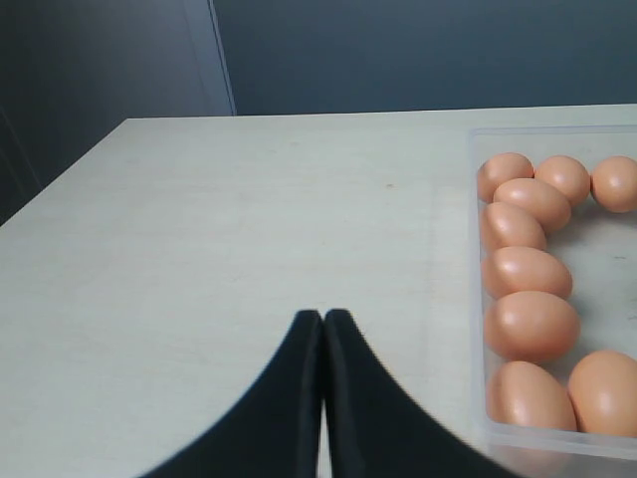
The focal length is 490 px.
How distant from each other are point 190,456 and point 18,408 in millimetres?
324

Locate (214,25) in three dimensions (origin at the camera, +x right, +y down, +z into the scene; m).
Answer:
(-0.211, -0.395, 1.019)

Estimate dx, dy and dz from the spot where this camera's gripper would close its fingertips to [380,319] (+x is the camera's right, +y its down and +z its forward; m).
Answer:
(0.046, 0.044, 0.243)

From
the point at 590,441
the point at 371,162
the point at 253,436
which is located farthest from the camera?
the point at 371,162

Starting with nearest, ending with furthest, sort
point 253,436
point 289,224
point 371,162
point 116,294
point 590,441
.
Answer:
point 253,436 < point 590,441 < point 116,294 < point 289,224 < point 371,162

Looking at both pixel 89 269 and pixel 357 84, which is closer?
pixel 89 269

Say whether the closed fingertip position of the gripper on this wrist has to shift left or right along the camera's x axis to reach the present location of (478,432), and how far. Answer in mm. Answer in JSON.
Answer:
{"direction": "right", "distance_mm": 86}

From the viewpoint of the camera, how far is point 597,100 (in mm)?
1003

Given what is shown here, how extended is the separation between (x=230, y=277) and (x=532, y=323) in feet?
0.778

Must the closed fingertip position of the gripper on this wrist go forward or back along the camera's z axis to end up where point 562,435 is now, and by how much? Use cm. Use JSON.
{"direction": "forward", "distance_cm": 10.6}

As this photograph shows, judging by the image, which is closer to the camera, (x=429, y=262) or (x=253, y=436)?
(x=253, y=436)

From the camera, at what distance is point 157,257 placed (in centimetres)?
45.0

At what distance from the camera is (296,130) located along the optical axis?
0.657m

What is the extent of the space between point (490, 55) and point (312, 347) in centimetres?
100.9

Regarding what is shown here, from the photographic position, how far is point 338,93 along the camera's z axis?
1.063 meters

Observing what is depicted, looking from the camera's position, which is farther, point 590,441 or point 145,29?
point 145,29

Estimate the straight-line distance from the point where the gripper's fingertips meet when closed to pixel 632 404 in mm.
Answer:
209

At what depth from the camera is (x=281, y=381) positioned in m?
0.084

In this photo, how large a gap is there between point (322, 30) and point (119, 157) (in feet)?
1.747

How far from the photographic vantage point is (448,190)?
503 mm

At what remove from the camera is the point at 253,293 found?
1.305 ft

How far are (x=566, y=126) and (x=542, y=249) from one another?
0.569 feet

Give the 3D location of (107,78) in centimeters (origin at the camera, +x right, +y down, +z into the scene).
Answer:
(-49.3, -32.8, 116.8)

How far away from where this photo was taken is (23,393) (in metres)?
0.330

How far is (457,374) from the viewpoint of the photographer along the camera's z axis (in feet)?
1.045

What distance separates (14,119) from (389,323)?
1218 mm

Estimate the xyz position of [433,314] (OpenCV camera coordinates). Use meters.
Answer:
(0.087, 0.072, 0.364)
